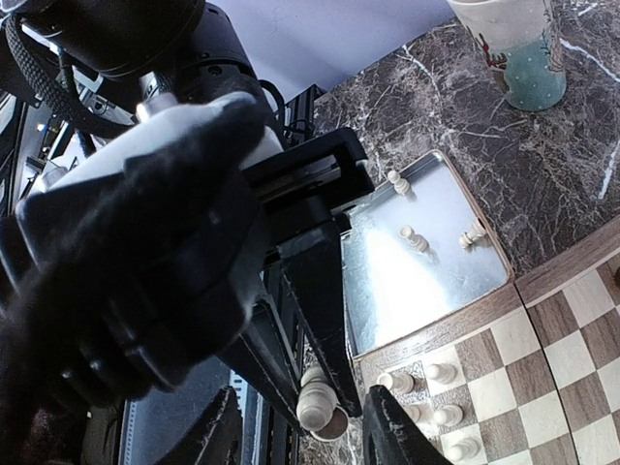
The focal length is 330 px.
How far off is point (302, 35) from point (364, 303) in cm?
46.0

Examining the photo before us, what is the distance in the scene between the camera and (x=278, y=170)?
108 mm

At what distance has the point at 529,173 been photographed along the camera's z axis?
248mm

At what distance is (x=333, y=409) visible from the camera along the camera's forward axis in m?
0.107

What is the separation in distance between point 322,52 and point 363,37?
8.2 centimetres

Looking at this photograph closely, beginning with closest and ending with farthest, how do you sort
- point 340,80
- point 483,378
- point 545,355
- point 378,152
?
1. point 545,355
2. point 483,378
3. point 378,152
4. point 340,80

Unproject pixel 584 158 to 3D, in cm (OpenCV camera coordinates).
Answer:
(24.7, -6.5, 21.1)

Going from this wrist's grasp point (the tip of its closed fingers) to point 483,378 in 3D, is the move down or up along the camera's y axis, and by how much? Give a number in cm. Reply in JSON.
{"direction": "down", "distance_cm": 4.9}

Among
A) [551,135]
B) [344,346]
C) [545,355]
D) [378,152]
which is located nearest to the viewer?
[344,346]

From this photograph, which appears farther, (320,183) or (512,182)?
(512,182)

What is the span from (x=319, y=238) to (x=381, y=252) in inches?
9.56

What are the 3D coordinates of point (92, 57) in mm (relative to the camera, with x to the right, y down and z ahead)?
(-72, -61, 89)

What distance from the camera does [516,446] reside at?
15.2 centimetres

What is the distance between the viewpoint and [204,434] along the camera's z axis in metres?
0.066

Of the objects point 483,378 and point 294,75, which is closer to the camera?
point 483,378

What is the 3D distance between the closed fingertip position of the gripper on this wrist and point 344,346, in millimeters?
26

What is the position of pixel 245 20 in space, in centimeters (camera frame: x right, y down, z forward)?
(-9.5, -36.6, 48.9)

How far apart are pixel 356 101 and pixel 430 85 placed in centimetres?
13.2

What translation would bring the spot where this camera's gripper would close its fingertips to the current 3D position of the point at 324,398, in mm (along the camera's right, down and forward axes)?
(8, 7, 15)

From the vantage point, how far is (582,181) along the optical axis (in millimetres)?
207

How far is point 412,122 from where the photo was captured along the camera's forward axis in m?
0.379

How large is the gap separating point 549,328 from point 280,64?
585 millimetres

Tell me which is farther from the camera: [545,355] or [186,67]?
[545,355]

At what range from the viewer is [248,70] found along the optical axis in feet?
0.471

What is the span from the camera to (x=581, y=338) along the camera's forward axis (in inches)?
6.02

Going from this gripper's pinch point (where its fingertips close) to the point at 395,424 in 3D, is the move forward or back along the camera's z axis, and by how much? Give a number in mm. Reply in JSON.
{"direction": "back", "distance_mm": 24}

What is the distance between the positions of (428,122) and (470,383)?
289 millimetres
